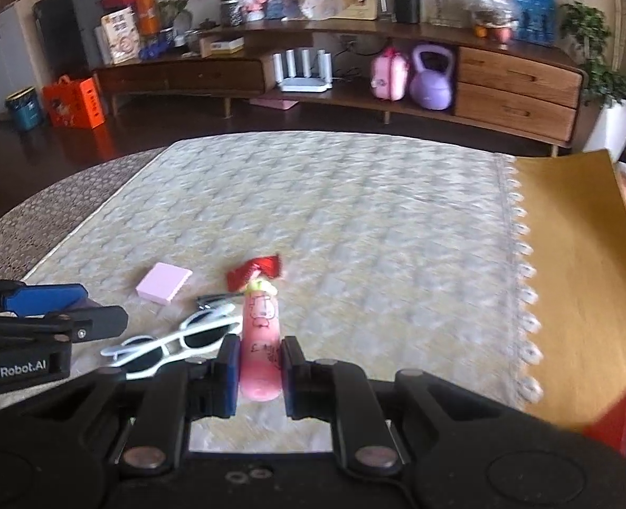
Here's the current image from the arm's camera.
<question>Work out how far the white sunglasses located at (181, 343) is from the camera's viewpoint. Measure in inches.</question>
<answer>12.3 in.</answer>
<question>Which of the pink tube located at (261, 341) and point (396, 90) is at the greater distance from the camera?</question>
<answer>Point (396, 90).</answer>
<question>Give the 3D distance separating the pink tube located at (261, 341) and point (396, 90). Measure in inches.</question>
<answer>62.6 in.</answer>
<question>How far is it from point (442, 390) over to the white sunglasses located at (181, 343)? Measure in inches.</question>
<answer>10.7 in.</answer>
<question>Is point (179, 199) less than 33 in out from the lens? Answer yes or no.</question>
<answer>Yes.</answer>
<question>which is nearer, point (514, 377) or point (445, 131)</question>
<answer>Point (514, 377).</answer>
